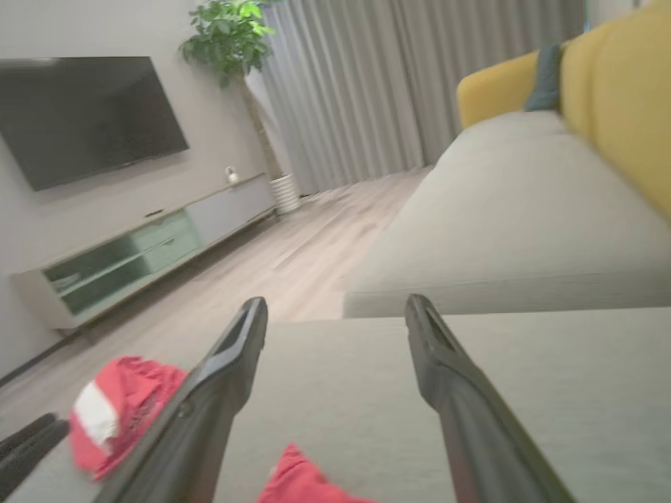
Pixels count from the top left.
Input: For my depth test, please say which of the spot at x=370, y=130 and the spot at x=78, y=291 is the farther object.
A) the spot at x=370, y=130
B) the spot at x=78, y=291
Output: A)
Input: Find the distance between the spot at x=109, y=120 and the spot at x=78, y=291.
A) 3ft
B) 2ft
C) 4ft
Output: C)
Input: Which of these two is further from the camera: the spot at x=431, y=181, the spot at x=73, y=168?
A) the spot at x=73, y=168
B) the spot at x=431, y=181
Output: A)
